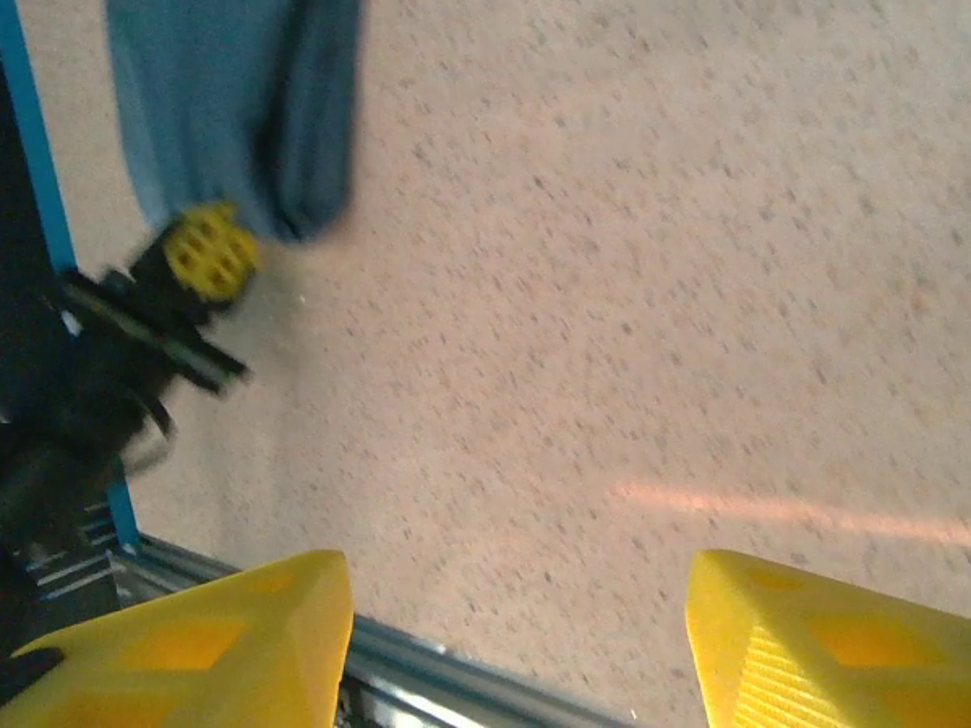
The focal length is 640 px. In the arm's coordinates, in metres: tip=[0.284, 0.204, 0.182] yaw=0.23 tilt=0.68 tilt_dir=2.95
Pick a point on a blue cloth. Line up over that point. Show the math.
Blue cloth: at (230, 39)
Where the gripper would land: (796, 363)
Error right in the image ≈ -0.294 m
Error up in the image ≈ 0.151 m
Image right, in the arm's axes = (cos(yaw), sin(yaw)) = (cos(0.23), sin(0.23)) = (0.974, 0.228)
Image up, in the arm's axes = (-sin(yaw), cos(yaw)) = (-0.228, 0.974)
Move = error right × image right + error up × image up = -0.294 × (0.974, 0.228) + 0.151 × (-0.228, 0.974) = (-0.321, 0.080) m
Goal = tip + move = (0.284, 0.204) + (-0.321, 0.080) = (-0.037, 0.284) m
Distance to move = √((-0.321)² + 0.080²) = 0.331 m
Lined up already (within 0.02 m)? 0.331 ≥ 0.02, so no
